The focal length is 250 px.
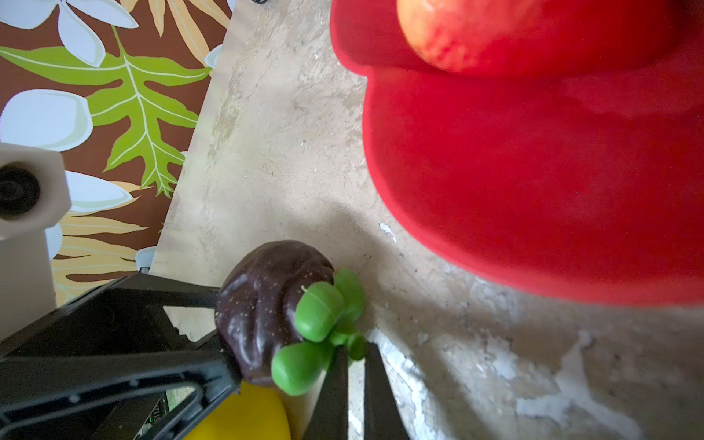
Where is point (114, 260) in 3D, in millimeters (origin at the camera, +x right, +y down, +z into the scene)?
(-436, 72, 454)

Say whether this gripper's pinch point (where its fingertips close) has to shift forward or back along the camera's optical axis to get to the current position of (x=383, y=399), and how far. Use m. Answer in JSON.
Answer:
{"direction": "back", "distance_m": 0.027}

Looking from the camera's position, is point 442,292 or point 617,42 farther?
point 442,292

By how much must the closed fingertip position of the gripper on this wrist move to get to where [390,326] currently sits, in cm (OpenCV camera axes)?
(1.9, -0.3, 2.3)

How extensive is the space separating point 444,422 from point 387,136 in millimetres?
101

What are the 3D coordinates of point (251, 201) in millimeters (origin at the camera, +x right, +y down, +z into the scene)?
(-96, -15, 236)

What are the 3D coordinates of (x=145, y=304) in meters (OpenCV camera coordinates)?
(-0.114, 0.044, 0.136)

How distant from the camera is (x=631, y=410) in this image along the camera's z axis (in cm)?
6.6

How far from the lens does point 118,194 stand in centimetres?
42.9

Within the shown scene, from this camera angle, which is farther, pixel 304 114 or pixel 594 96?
pixel 304 114

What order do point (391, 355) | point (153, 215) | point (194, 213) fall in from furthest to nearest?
point (153, 215) > point (194, 213) > point (391, 355)

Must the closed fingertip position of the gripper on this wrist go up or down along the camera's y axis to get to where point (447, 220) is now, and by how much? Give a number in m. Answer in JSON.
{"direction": "up", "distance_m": 0.050}

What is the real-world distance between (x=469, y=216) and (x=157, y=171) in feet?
1.83

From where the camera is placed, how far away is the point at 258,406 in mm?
127

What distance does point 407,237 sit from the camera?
0.12m

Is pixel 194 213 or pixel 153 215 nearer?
pixel 194 213

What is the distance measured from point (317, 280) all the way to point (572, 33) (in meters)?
0.11

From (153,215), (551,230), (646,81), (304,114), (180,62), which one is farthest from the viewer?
(153,215)

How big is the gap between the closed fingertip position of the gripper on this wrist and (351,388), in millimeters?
42

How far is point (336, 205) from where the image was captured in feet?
0.52

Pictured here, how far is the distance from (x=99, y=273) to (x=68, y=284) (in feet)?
0.13

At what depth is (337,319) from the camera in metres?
0.10

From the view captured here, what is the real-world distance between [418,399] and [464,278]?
0.05m

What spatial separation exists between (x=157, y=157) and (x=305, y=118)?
402 millimetres

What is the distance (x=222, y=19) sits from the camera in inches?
17.70

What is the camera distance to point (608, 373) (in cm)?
7.0

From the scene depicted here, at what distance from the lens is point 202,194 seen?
33.5cm
